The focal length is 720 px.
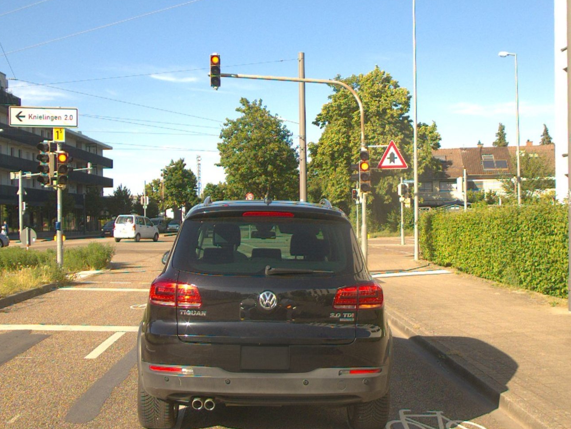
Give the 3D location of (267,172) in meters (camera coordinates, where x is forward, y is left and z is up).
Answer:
(68.69, 1.70, 3.87)

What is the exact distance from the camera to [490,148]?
7667cm

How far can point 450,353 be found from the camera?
7900 millimetres

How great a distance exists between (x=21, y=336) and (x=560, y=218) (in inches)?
349

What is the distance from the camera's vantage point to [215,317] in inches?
183

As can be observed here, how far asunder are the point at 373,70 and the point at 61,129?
35.0 metres

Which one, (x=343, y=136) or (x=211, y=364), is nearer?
(x=211, y=364)

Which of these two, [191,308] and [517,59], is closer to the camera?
[191,308]

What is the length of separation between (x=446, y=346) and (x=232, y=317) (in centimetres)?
441

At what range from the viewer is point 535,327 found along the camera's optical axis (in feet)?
31.2

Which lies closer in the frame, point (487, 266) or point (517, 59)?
point (487, 266)

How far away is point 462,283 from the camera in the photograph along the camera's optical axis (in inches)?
626

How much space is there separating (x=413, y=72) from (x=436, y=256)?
6.01 meters

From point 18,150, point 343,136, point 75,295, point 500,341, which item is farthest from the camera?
point 18,150

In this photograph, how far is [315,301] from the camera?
4671mm

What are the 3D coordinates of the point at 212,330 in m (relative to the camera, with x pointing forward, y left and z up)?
(4.60, 0.47, -0.71)

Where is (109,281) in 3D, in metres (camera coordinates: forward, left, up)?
(17.74, 4.35, -1.59)

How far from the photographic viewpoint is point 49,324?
1040cm

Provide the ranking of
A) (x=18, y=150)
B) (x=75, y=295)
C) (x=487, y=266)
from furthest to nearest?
(x=18, y=150), (x=487, y=266), (x=75, y=295)

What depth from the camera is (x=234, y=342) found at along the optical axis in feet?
15.3

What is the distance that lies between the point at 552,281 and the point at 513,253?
1.71m

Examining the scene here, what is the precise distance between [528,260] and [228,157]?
5684 centimetres

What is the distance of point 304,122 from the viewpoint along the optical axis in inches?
2042
